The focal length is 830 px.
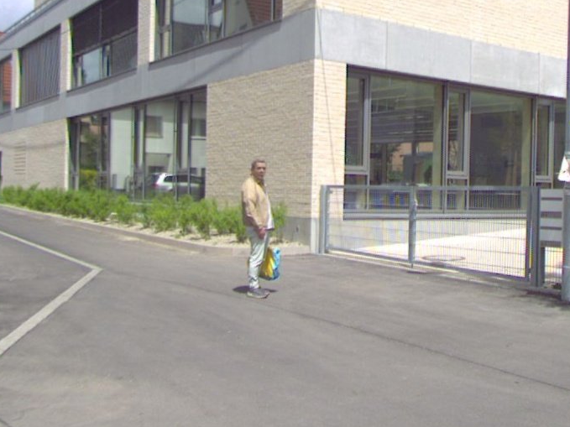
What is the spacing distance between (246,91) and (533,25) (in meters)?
7.27

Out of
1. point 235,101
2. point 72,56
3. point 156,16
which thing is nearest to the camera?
point 235,101

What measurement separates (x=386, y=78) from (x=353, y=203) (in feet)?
15.6

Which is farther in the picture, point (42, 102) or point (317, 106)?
point (42, 102)

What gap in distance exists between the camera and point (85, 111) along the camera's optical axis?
28.9 metres

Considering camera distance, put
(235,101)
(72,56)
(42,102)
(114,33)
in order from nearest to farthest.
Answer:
(235,101) < (114,33) < (72,56) < (42,102)

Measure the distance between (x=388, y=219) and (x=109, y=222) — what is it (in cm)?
799

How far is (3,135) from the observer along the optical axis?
40.4 meters

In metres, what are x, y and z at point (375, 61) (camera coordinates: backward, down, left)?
(-16.72, -2.96, -1.84)

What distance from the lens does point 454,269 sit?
42.4 ft

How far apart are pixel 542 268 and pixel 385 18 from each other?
7.45 meters

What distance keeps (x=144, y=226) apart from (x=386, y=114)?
10.3m

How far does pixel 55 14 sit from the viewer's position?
1268 inches

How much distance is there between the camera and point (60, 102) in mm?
31468

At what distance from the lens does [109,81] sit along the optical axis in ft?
86.7

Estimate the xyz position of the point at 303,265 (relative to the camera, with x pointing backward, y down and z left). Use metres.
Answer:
(-13.60, 0.81, -0.31)

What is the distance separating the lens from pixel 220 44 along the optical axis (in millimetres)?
19461

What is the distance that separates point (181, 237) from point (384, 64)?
5.35 m

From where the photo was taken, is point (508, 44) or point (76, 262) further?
point (508, 44)

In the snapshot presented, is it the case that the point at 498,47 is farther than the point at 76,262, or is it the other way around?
the point at 498,47

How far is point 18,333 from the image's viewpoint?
7.93 meters

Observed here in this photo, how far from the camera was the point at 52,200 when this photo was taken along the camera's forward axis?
27.0 meters

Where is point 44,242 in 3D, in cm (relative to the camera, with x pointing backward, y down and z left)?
(-1806, 59, 514)
